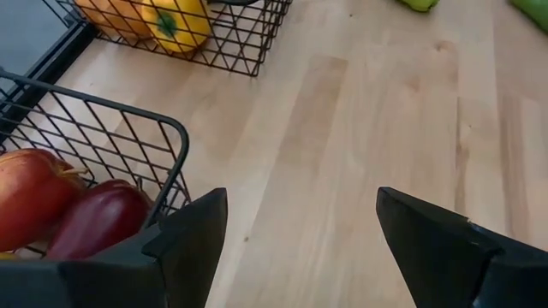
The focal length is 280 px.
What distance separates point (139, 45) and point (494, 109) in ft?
1.52

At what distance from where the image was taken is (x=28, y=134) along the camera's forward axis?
1.019ft

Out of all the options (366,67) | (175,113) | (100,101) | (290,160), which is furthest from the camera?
(366,67)

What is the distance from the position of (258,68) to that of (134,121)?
160mm

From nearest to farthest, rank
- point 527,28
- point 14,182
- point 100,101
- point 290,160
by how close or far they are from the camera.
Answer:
point 100,101 < point 14,182 < point 290,160 < point 527,28

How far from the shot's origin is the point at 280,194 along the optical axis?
279 millimetres

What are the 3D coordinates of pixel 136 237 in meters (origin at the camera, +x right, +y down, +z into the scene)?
(-0.034, 0.020, 0.068)

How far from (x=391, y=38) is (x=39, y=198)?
43.6 centimetres

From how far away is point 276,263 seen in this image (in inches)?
9.81

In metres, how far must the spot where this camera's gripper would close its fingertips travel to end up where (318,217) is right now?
0.17

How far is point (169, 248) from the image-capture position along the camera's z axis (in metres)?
0.06

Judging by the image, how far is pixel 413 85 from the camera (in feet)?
1.14

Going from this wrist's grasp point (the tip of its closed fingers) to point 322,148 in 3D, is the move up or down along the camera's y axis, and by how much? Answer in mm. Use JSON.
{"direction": "up", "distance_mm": 28}

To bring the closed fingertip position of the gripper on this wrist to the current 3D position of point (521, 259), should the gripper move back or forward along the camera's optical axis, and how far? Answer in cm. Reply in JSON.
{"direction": "back", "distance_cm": 5.4}

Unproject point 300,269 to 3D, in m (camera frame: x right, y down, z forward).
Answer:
(0.021, 0.101, 0.246)

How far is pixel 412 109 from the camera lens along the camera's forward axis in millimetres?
329

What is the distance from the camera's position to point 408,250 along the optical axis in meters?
0.08

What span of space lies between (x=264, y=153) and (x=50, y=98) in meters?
0.27

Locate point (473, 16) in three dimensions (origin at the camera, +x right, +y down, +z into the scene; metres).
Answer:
(0.293, -0.208, 0.408)

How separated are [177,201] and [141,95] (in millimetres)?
150

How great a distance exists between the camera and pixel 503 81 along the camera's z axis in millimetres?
350

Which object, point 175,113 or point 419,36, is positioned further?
point 419,36

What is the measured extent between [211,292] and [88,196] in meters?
0.13

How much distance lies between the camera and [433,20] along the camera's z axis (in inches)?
15.90

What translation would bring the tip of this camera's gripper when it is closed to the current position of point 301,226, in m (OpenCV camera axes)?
(0.014, 0.047, 0.155)

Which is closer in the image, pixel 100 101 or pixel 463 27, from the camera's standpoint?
pixel 100 101

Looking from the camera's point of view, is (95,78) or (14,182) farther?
(95,78)
